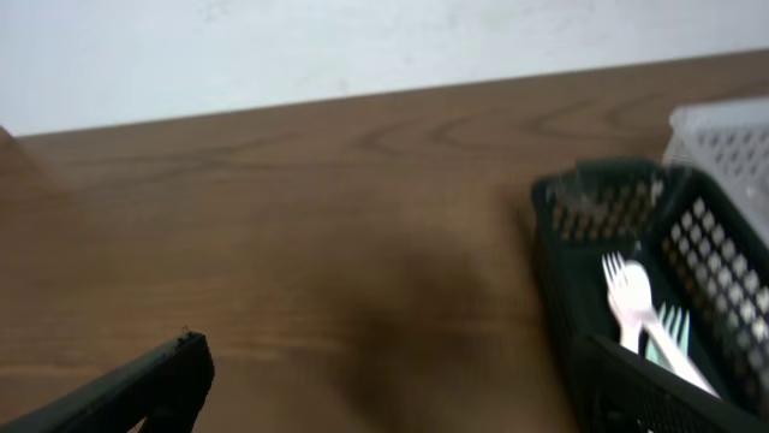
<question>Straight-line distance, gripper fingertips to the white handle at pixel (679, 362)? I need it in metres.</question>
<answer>Approximately 0.275m.</answer>
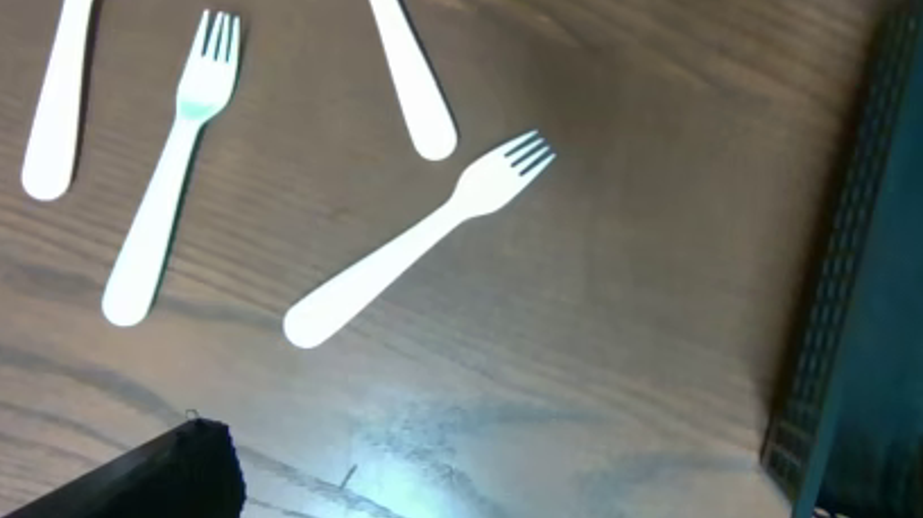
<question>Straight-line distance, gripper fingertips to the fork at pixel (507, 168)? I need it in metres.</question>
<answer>Approximately 0.290m.</answer>
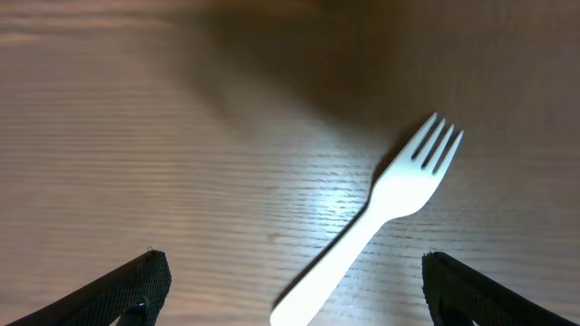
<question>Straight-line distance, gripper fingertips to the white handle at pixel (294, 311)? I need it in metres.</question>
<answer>Approximately 0.112m.</answer>
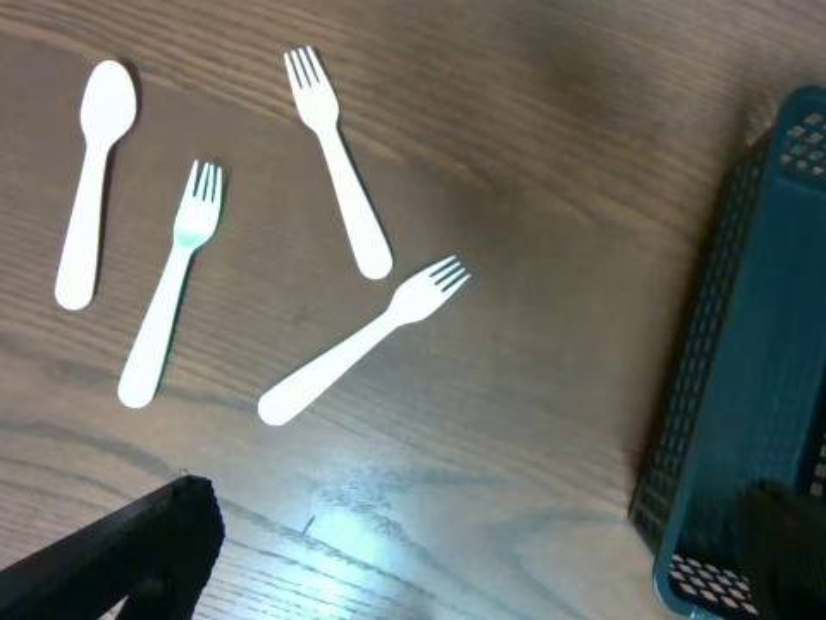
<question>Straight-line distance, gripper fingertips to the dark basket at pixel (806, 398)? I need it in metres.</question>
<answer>Approximately 0.367m.</answer>
